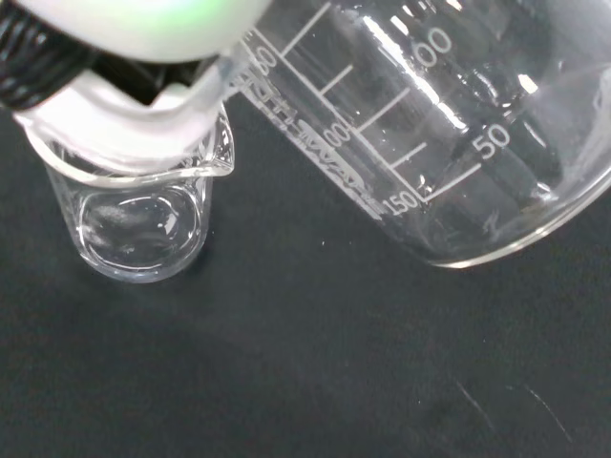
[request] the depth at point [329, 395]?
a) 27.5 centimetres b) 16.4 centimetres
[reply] a
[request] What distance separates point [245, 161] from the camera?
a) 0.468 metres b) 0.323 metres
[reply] b
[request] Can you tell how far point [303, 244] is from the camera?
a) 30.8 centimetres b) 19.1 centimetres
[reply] a
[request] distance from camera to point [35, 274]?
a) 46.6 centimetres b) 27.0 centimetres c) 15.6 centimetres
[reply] b
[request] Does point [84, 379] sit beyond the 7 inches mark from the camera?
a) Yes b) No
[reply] a
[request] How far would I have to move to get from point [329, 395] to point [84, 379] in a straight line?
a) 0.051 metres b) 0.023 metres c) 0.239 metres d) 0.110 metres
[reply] d
